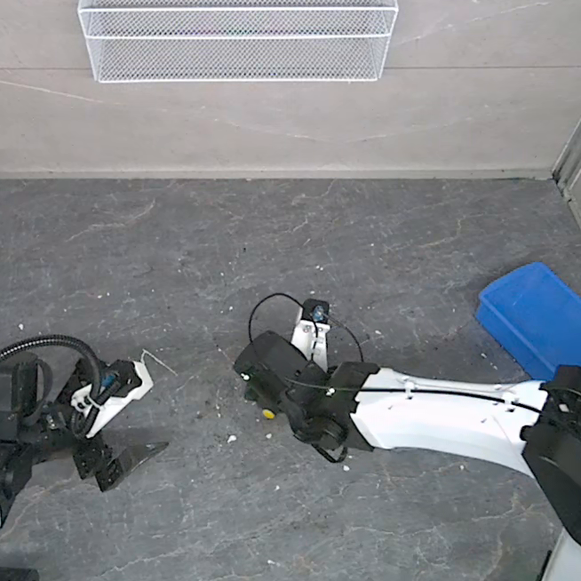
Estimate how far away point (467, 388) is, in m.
0.558
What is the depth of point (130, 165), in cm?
125.8
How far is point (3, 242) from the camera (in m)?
1.141
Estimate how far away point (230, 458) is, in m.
0.890
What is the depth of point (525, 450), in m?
0.471
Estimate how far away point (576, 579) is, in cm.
57.9
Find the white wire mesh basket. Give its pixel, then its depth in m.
(132, 33), 0.959 m
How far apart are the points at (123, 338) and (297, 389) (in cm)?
40.2
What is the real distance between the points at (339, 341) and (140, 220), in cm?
41.4
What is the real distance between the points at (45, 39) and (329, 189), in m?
0.564
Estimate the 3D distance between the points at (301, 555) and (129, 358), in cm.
36.9
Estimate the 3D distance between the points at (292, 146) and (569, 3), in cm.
50.1
